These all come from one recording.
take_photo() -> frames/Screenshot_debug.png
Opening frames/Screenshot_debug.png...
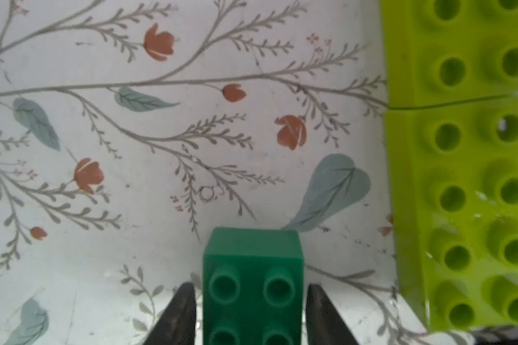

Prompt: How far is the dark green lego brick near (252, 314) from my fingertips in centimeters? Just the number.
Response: 1.3

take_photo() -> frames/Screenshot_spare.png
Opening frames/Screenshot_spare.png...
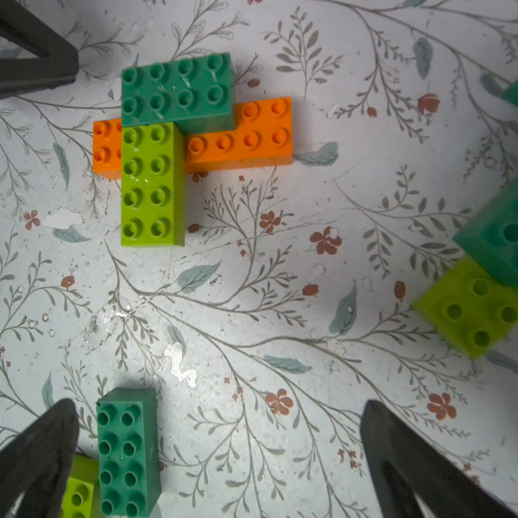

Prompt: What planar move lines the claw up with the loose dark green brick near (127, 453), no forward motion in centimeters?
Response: 5.7 left / 9.1 down

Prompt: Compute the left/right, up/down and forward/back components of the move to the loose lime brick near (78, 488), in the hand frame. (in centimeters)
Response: 9.0 left / 11.7 down / 3.8 forward

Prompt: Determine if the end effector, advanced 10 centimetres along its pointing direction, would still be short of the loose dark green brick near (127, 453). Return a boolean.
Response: false

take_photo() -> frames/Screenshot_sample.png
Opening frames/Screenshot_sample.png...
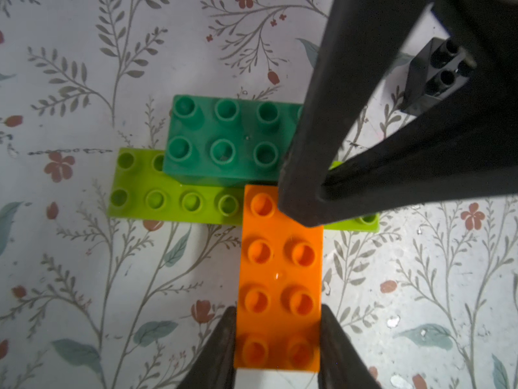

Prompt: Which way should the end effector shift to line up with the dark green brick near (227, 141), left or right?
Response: left

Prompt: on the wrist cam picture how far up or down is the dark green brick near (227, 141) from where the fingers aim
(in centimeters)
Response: 6.6 up

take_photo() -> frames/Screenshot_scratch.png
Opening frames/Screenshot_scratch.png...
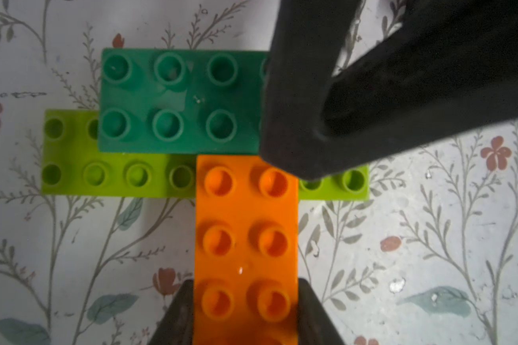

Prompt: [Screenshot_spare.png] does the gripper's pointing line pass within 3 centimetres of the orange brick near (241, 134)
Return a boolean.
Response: false

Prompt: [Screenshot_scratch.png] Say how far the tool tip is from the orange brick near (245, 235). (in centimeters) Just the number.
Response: 3.0

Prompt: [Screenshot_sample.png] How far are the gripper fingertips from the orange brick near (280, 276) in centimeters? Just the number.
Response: 2.2

